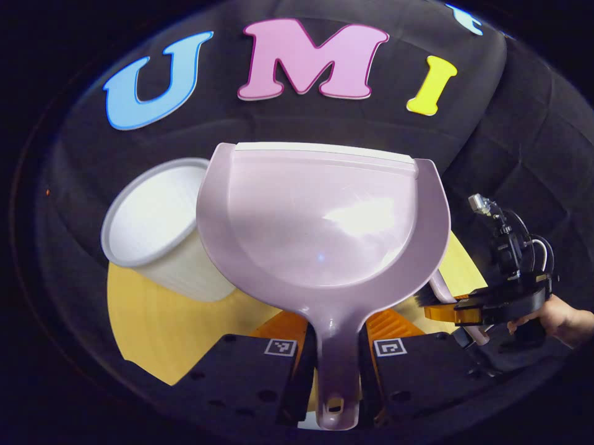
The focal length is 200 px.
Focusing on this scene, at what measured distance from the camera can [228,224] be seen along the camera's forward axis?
6.00 inches

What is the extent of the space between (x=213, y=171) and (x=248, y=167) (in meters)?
0.031

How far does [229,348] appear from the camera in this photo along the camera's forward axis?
0.068 meters

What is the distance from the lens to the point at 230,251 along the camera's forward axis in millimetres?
138

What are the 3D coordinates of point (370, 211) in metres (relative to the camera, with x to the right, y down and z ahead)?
(0.060, -0.011, 0.154)

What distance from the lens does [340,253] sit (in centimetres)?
14.8

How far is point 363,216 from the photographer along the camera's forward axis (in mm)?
154

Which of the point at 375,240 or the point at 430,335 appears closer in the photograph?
the point at 430,335

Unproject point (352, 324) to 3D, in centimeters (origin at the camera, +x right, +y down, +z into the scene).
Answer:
(2.9, 6.7, 9.6)

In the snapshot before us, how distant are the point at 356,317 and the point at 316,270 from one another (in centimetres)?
5.4

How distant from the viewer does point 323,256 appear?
14.8 cm

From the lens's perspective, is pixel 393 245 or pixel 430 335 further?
pixel 393 245

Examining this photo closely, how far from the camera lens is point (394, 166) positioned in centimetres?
15.3

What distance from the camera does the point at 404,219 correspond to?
14.9 cm

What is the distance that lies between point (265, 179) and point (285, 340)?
133mm

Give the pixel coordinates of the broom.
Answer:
(441, 289)

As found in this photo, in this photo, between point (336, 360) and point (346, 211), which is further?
point (346, 211)

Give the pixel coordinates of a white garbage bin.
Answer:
(155,228)

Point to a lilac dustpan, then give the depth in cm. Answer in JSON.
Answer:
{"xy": [316, 222], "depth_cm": 15.6}
